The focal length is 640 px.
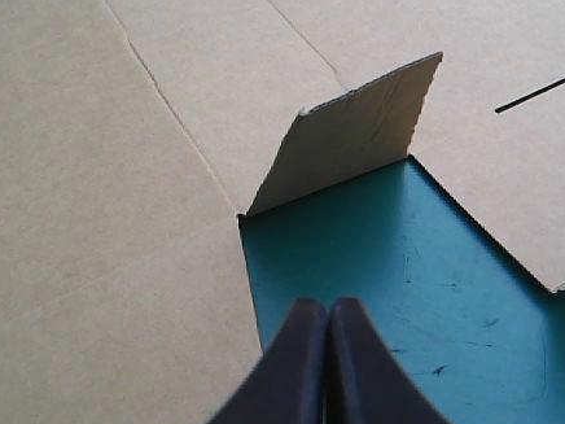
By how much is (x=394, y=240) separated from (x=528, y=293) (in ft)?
0.213

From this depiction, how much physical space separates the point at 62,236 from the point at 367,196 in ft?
0.491

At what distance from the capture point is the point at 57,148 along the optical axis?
1.148ft

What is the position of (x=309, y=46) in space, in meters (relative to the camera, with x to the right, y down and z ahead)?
(0.017, -0.106, 0.403)

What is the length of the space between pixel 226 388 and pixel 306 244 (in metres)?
0.078

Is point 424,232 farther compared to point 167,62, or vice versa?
point 167,62

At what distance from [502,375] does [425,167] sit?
11.7 cm

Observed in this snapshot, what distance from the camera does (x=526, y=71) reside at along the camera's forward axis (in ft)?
1.261

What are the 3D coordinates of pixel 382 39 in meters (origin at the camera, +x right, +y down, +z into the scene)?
(0.065, -0.112, 0.407)

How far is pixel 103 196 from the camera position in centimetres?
32.9

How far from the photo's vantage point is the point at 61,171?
0.340 metres

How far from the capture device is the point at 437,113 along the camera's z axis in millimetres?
364

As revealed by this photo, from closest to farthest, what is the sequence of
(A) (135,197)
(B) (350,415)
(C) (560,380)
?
(B) (350,415) → (C) (560,380) → (A) (135,197)

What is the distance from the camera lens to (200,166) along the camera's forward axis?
1.116ft

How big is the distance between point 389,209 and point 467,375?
91 millimetres

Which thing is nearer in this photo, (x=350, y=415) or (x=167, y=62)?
(x=350, y=415)

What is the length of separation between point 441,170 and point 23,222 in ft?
0.693

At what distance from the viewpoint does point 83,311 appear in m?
0.289

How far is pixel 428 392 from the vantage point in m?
0.263

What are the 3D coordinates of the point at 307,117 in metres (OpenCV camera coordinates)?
(0.010, -0.038, 0.258)

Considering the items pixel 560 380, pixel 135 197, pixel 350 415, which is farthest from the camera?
pixel 135 197

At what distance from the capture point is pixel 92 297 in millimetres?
293

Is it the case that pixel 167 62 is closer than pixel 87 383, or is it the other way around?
pixel 87 383
